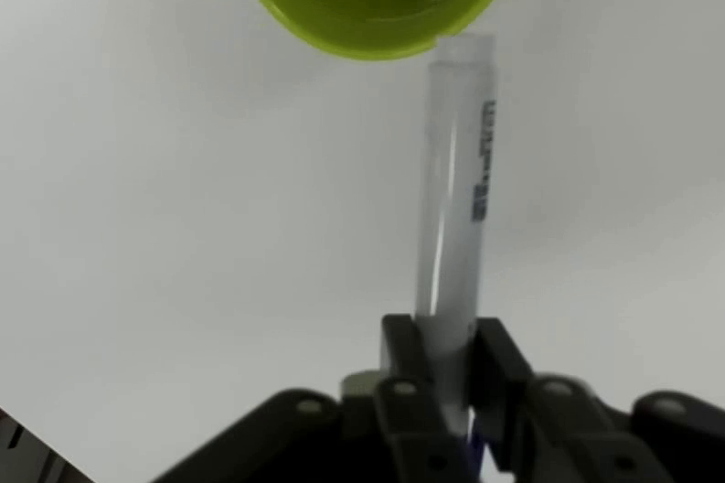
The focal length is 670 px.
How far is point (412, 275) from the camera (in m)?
0.39
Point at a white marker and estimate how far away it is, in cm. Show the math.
Location: (462, 72)
Opposite edges: (420, 231), (481, 235)
Apparent size = √((481 - 420)² + (235 - 231)²) = 61 px
Physical size ≈ 1.3 cm
Distance from the camera = focal length · physical size / apparent size = 670 · 1.3 / 61 = 14.3 cm
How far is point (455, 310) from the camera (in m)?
0.15
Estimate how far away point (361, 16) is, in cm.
23.4
